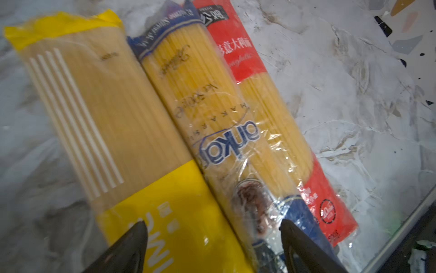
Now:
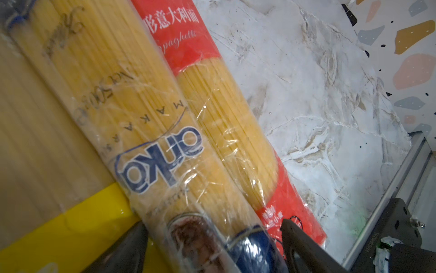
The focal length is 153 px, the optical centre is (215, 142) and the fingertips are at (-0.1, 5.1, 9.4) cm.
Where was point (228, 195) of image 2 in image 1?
[278, 170]
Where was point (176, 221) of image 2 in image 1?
[242, 184]
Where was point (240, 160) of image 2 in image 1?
[282, 150]
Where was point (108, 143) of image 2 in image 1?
[197, 129]
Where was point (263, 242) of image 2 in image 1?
[304, 207]
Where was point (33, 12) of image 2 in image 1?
[157, 48]
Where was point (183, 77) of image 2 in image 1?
[241, 87]
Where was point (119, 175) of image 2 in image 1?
[202, 151]
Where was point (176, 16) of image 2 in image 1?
[236, 44]
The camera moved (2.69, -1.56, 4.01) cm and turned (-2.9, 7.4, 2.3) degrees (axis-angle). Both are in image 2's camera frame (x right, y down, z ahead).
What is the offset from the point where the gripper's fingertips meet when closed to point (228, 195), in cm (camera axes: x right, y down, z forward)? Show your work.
In image 1: (278, 170)
Lens distortion: small
Without the rotation = (278, 170) rotated by (2.9, -7.4, -2.3) degrees = (256, 159)
Shift in y = 159 - 195 = -36 px
Pixels from centre = 159 - 142 = 17 px
Depth = (focal length × move down - pixels from centre × move ahead) / shift = (153 × (-1.56) - 17 × 4.01) / (-36) = (-238.68 - 68.17) / (-36) = -306.85 / (-36) = 8.5 cm
Right of the camera ≈ 0.8 cm
Down from the camera ≈ 2.7 cm
From the fingertips = (right, down, depth) - fingertips = (0.8, 2.7, 8.5) - (-0.1, 5.1, 9.4) = (0.9, -2.4, -0.9) cm
Would closing now pinch that exact spot? no
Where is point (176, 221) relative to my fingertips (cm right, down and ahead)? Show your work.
In image 1: (242, 184)
Lens distortion: small
Without the rotation = (242, 184) rotated by (2.9, -7.4, -2.3) degrees = (223, 175)
Shift in x = 223 - 176 = 47 px
Pixels from centre = 223 - 215 = 8 px
Depth = (focal length × move right - pixels from centre × move ahead) / shift = (153 × 2.69 - 8 × 4.01) / 47 = (411.57 - 32.08) / 47 = 379.49 / 47 = 8.1 cm
Right of the camera ≈ -2.0 cm
Down from the camera ≈ 3.9 cm
From the fingertips = (right, down, depth) - fingertips = (-2.0, 3.9, 8.1) - (-0.1, 5.1, 9.4) = (-1.9, -1.2, -1.3) cm
Would closing now pinch that exact spot? maybe
